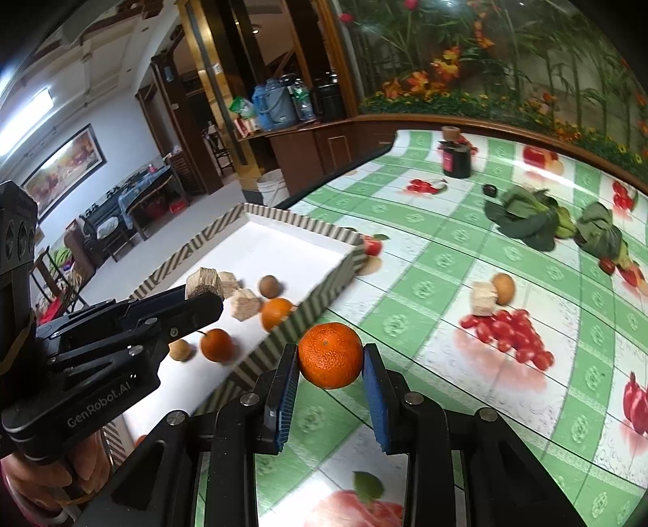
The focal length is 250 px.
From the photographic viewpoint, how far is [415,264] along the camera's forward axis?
0.249m

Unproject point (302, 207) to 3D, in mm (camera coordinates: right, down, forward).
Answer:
(-38, -133, 393)

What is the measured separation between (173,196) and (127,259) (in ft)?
4.102

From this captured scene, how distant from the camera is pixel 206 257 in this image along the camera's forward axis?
34.0 centimetres

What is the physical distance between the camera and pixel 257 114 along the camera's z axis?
4.492 ft

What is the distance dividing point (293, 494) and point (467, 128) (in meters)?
1.250

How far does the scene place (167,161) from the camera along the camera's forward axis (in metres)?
3.305

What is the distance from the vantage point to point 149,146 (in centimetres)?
323.5

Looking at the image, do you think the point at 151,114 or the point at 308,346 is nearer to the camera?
the point at 308,346

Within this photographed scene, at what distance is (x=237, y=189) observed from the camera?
9.796 ft

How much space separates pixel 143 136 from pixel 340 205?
509.5 centimetres

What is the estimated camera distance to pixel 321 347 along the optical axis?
0.355 ft

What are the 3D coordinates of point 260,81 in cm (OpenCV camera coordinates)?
(-53.8, -169.2, 146.9)

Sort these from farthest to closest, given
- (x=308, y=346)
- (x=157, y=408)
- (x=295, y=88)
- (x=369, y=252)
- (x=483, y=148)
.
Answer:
(x=295, y=88) > (x=483, y=148) > (x=369, y=252) > (x=157, y=408) > (x=308, y=346)

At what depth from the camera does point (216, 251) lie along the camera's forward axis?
34.3 cm

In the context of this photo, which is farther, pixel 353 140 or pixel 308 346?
pixel 353 140

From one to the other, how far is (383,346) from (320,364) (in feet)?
0.339
